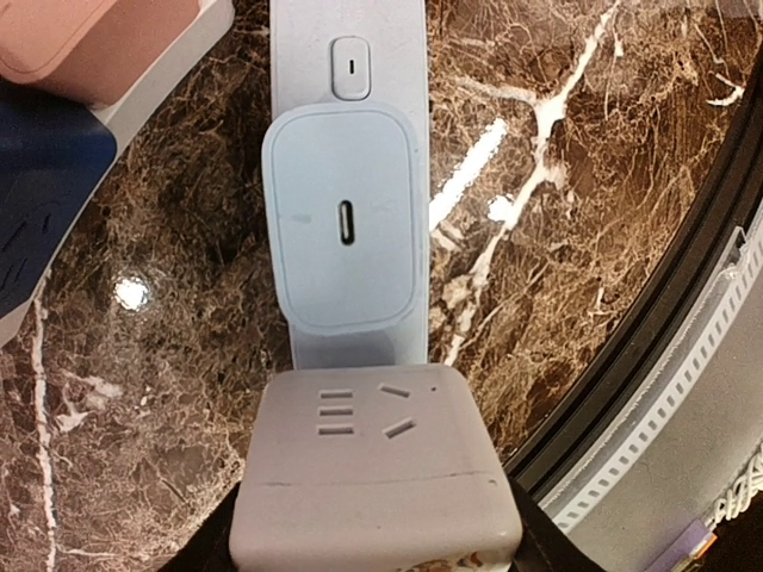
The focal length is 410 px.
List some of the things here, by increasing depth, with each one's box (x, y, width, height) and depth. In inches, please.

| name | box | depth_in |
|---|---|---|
| dark blue power socket | [0, 80, 117, 238] | 2.3 |
| light blue charger | [262, 102, 166, 266] | 2.8 |
| white power strip | [230, 365, 291, 207] | 2.9 |
| white power strip | [0, 0, 234, 348] | 3.8 |
| white power strip | [271, 0, 158, 368] | 3.8 |

